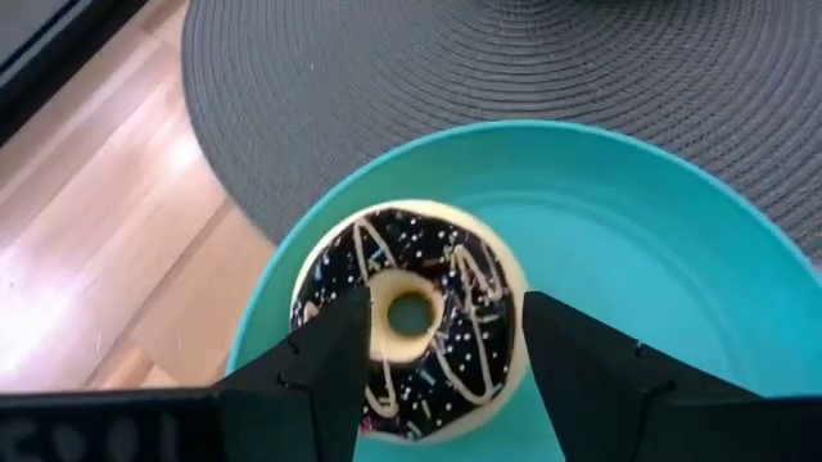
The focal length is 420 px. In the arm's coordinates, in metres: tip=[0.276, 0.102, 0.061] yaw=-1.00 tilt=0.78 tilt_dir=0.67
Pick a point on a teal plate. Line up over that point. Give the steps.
Teal plate: pixel (668, 257)
Where the gripper would land: (454, 326)
Offset right in the image ≈ 0.080 m
Offset up in the image ≈ 0.029 m
Image right, in the arm's axes = (cos(yaw), sin(yaw)) = (cos(-1.00), sin(-1.00)) = (0.540, -0.841)
Image up, in the arm's axes = (-sin(yaw), cos(yaw)) = (0.841, 0.540)
Move = offset right · image right + offset up · image up = 0.080 · (0.540, -0.841) + 0.029 · (0.841, 0.540) = (0.068, -0.052) m
New position = tip + move = (0.276, 0.102) + (0.068, -0.052) = (0.344, 0.050) m
Distance to move = √(0.068² + (-0.052)²) = 0.086 m
Lined up to begin with (within 0.02 m)? 0.086 ≥ 0.02, so no
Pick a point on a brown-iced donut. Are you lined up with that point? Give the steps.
Brown-iced donut: pixel (410, 320)
Where the gripper would land: (454, 326)
Offset right in the image ≈ -0.016 m
Offset up in the image ≈ 0.005 m
Image right, in the arm's axes = (cos(yaw), sin(yaw)) = (cos(-1.00), sin(-1.00)) = (0.540, -0.841)
Image up, in the arm's axes = (-sin(yaw), cos(yaw)) = (0.841, 0.540)
Move = offset right · image right + offset up · image up = -0.016 · (0.540, -0.841) + 0.005 · (0.841, 0.540) = (-0.004, 0.016) m
New position = tip + move = (0.276, 0.102) + (-0.004, 0.016) = (0.272, 0.118) m
Distance to move = √((-0.004)² + 0.016²) = 0.016 m
Lined up (within 0.02 m)? 0.016 < 0.02, so yes
